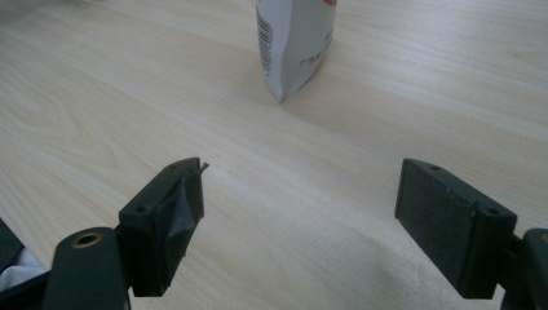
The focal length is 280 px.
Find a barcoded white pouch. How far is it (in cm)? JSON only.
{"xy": [294, 39], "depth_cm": 15.5}
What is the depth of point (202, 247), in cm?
14.3
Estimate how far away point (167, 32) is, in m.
0.262
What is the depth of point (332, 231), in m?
0.136
